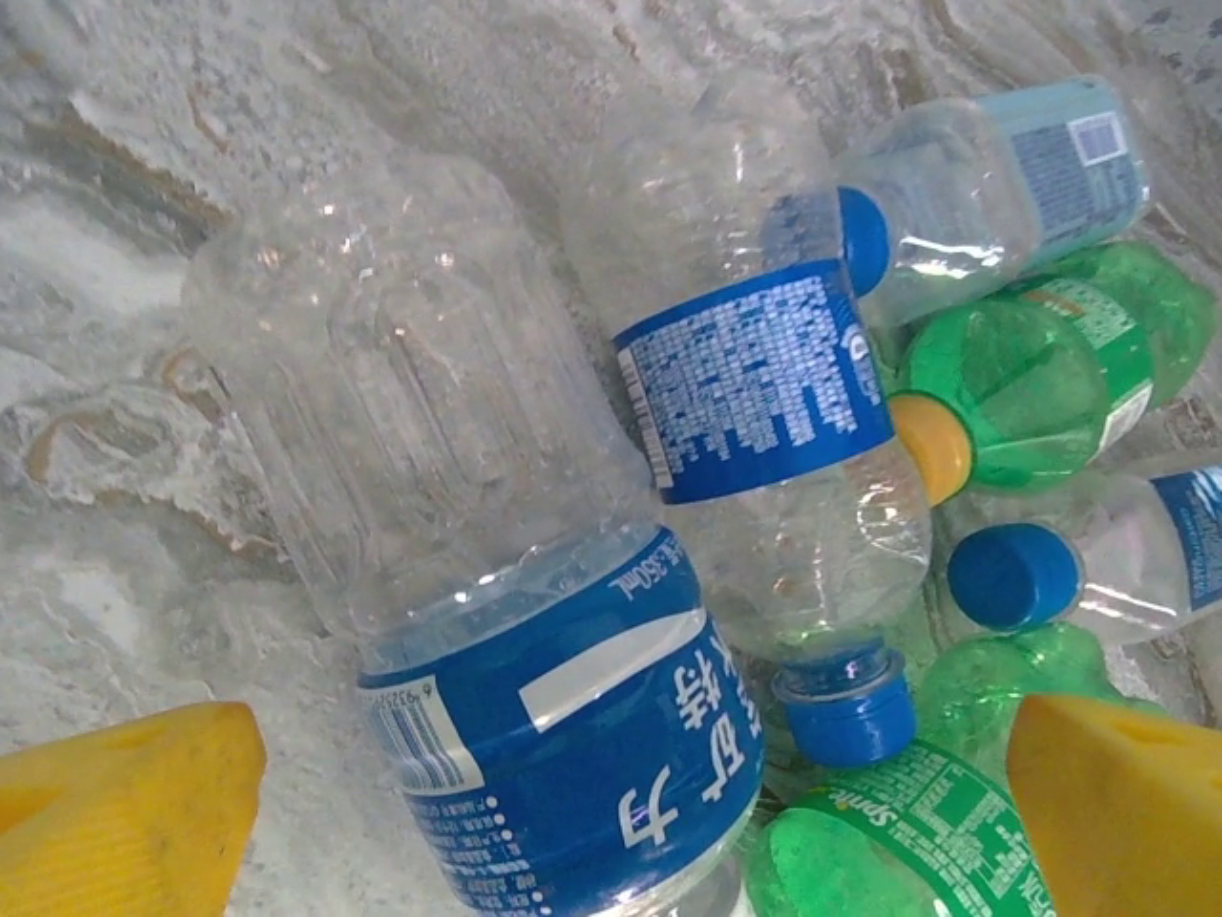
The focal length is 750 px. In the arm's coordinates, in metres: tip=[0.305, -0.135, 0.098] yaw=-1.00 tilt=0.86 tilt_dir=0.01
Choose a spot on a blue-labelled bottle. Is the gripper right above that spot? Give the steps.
Blue-labelled bottle: at (562, 715)
Spot straight below the gripper: (562, 728)
Error right in the image ≈ 0.000 m
Error up in the image ≈ 0.001 m
Image right, in the arm's axes = (cos(yaw), sin(yaw)) = (cos(-1.00), sin(-1.00)) = (0.540, -0.841)
Image up, in the arm's axes = (-sin(yaw), cos(yaw)) = (0.841, 0.540)
Move = error right * image right + error up * image up = 0.000 * (0.540, -0.841) + 0.001 * (0.841, 0.540) = (0.001, 0.001) m
Target = tip + move = (0.305, -0.135) + (0.001, 0.001) = (0.306, -0.134) m
Length of the move = sqrt(0.001^2 + 0.001^2) = 0.001 m
Lined up (within 0.02 m)? 0.001 < 0.02, so yes
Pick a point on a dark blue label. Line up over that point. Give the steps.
Dark blue label: at (579, 753)
Spot straight below the gripper: (562, 728)
Error right in the image ≈ 0.002 m
Error up in the image ≈ -0.004 m
Image right, in the arm's axes = (cos(yaw), sin(yaw)) = (cos(-1.00), sin(-1.00)) = (0.540, -0.841)
Image up, in the arm's axes = (-sin(yaw), cos(yaw)) = (0.841, 0.540)
Move = error right * image right + error up * image up = 0.002 * (0.540, -0.841) + (-0.004) * (0.841, 0.540) = (-0.002, -0.004) m
Target = tip + move = (0.305, -0.135) + (-0.002, -0.004) = (0.303, -0.139) m
Length of the move = sqrt((-0.002)^2 + (-0.004)^2) = 0.004 m
Lined up already (within 0.02 m)? 0.004 < 0.02, so yes
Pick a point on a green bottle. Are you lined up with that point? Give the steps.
Green bottle: at (1024, 381)
Spot straight below the gripper: (562, 728)
Error right in the image ≈ 0.141 m
Error up in the image ≈ 0.082 m
Image right, in the arm's axes = (cos(yaw), sin(yaw)) = (cos(-1.00), sin(-1.00)) = (0.540, -0.841)
Image up, in the arm's axes = (-sin(yaw), cos(yaw)) = (0.841, 0.540)
Move = error right * image right + error up * image up = 0.141 * (0.540, -0.841) + 0.082 * (0.841, 0.540) = (0.145, -0.074) m
Target = tip + move = (0.305, -0.135) + (0.145, -0.074) = (0.450, -0.209) m
Length of the move = sqrt(0.145^2 + (-0.074)^2) = 0.163 m
Lined up (within 0.02 m)? 0.163 >= 0.02, so no
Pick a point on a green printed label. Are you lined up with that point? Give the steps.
Green printed label: at (927, 807)
Spot straight below the gripper: (562, 728)
Error right in the image ≈ 0.095 m
Error up in the image ≈ -0.022 m
Image right, in the arm's axes = (cos(yaw), sin(yaw)) = (cos(-1.00), sin(-1.00)) = (0.540, -0.841)
Image up, in the arm's axes = (-sin(yaw), cos(yaw)) = (0.841, 0.540)
Move = error right * image right + error up * image up = 0.095 * (0.540, -0.841) + (-0.022) * (0.841, 0.540) = (0.033, -0.092) m
Target = tip + move = (0.305, -0.135) + (0.033, -0.092) = (0.338, -0.227) m
Length of the move = sqrt(0.033^2 + (-0.092)^2) = 0.098 m
Lined up (within 0.02 m)? 0.098 >= 0.02, so no
